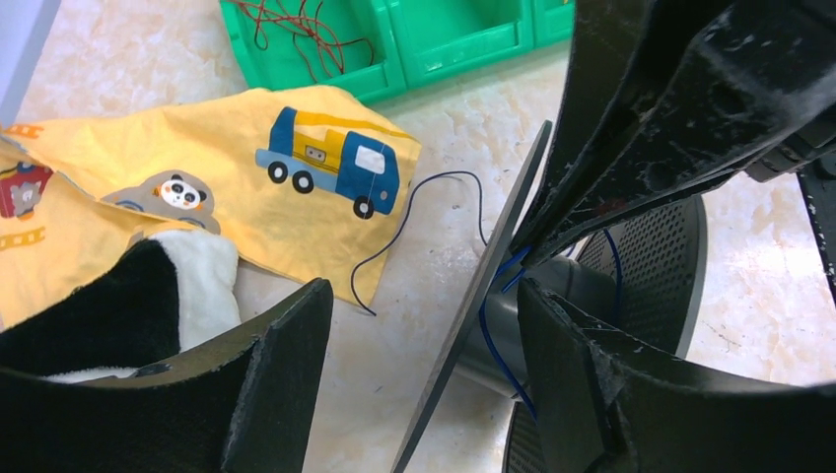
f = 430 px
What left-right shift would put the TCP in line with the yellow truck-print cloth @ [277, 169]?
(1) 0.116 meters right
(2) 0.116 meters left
(2)
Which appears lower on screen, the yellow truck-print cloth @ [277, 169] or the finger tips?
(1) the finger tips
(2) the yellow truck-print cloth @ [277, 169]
(1)
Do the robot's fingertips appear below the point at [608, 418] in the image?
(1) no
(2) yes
(1)
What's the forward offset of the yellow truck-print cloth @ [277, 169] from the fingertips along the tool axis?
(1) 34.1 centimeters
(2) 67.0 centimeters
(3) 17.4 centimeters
(3)
